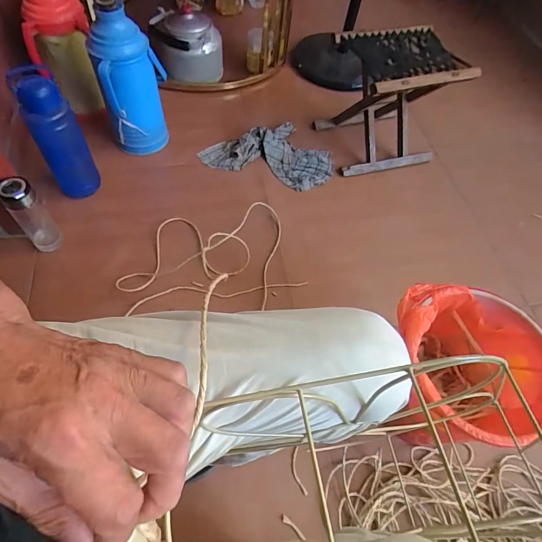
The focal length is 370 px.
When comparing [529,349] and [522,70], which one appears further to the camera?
[522,70]

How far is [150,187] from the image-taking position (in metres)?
1.035

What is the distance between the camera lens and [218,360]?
1.019ft

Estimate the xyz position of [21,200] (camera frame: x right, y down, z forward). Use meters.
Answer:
(-0.506, -0.144, 0.746)

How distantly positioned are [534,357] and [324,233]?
0.557m

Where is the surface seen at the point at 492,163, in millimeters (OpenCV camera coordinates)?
(702, -341, 1167)

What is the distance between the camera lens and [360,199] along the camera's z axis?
1112 millimetres

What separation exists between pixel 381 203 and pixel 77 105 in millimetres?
938

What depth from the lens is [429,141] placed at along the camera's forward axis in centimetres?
117.5

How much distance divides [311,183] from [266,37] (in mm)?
677

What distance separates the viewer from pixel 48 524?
0.184 metres

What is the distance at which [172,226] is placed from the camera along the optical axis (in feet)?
3.203

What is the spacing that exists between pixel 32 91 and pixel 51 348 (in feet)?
2.562

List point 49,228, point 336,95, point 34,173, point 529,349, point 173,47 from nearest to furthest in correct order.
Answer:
point 529,349, point 49,228, point 34,173, point 173,47, point 336,95

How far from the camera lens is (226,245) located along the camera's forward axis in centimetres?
84.6

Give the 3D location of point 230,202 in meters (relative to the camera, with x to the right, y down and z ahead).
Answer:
(-0.109, -0.186, 1.001)

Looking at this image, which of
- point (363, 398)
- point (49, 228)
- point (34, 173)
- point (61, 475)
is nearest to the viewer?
point (61, 475)

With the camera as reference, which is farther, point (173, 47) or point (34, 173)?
point (173, 47)

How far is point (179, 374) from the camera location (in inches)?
8.84

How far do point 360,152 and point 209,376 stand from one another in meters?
1.090

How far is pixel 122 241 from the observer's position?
3.116 ft

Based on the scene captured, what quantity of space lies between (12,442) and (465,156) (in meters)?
1.328

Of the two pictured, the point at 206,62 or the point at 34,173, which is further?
the point at 206,62
